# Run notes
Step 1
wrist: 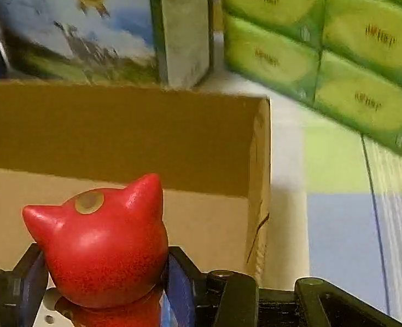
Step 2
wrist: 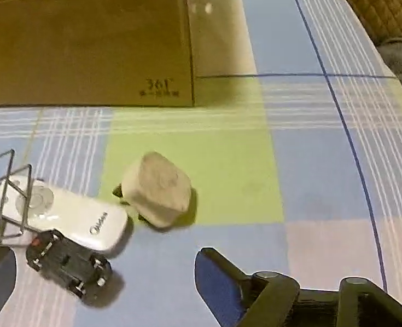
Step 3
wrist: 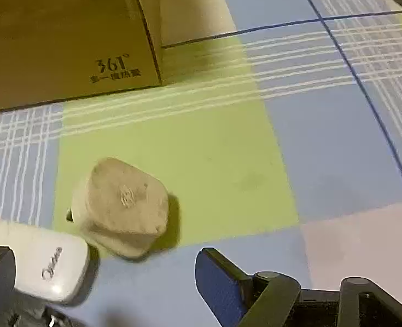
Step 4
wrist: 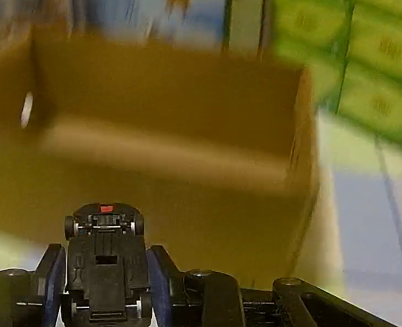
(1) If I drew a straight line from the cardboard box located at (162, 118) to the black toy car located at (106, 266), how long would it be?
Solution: 37 centimetres
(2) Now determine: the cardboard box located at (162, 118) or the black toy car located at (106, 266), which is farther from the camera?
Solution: the cardboard box
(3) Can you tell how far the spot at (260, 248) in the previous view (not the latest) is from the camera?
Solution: 22 centimetres
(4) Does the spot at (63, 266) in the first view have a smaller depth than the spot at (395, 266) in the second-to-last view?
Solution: yep
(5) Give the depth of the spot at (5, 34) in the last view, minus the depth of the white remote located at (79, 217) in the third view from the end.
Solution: 23 centimetres
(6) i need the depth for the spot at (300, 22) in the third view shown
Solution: 33 centimetres
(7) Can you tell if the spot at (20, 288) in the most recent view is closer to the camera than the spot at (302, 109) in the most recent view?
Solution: yep
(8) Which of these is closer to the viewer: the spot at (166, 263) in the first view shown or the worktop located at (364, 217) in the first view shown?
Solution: the spot at (166, 263) in the first view shown
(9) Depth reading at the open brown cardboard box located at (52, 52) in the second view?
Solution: 34 centimetres
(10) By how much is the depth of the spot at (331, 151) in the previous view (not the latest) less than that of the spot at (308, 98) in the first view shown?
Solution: 22 centimetres
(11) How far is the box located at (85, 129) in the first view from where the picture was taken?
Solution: 35 centimetres
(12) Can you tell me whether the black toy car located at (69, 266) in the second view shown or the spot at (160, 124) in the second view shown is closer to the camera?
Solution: the black toy car located at (69, 266) in the second view shown
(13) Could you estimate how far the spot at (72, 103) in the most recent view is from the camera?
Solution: 50 centimetres
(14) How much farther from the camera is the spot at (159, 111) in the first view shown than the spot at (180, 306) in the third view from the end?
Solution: 6 centimetres
